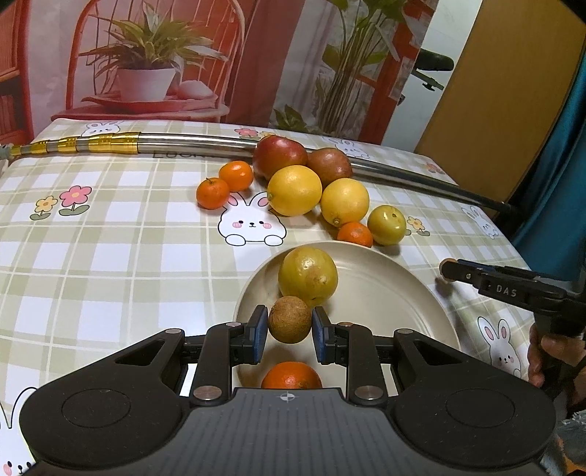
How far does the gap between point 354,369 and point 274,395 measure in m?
0.026

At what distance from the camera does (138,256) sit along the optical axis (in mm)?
215

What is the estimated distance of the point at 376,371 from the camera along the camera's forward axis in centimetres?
7.0

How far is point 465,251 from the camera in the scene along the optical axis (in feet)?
1.201

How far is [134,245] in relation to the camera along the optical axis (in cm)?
22.1

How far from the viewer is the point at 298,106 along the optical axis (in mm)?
667

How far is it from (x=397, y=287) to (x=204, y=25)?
2.051 feet

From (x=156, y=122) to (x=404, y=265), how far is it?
1.479 feet

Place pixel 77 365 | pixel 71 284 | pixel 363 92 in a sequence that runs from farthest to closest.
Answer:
pixel 363 92 → pixel 71 284 → pixel 77 365

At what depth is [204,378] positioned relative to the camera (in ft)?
0.220

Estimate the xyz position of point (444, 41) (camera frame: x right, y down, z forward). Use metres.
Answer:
(0.710, -0.935, 0.822)

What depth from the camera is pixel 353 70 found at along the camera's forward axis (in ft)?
2.020

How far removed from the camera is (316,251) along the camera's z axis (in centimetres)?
20.7

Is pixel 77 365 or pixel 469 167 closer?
pixel 77 365

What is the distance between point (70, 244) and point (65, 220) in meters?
0.037

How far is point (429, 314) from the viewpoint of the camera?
23.5 cm

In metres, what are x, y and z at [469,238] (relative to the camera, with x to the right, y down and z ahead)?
(0.314, -0.015, 0.400)

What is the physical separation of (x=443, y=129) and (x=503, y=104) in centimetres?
19.9

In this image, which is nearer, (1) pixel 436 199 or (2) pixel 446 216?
(2) pixel 446 216

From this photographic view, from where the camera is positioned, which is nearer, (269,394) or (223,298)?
(269,394)

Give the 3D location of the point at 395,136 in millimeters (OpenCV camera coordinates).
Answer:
(492, -509, 1115)

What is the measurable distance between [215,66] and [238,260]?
1.735 feet

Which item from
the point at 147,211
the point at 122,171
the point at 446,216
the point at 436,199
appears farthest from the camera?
the point at 436,199
